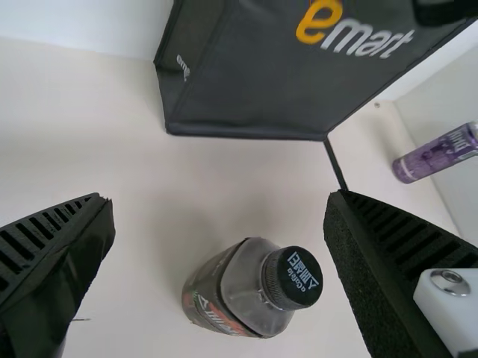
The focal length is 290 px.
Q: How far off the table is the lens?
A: 12.7 in
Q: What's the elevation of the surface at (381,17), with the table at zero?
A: 8.7 in
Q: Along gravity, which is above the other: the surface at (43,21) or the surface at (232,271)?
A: The surface at (232,271)
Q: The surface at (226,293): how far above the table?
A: 4.4 in
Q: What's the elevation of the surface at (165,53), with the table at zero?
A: 1.0 in
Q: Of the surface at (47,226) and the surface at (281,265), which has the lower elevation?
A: The surface at (281,265)
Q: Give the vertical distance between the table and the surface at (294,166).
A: 0.0 in
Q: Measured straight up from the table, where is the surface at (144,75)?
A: 0.0 in
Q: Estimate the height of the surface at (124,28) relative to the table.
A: 1.5 in
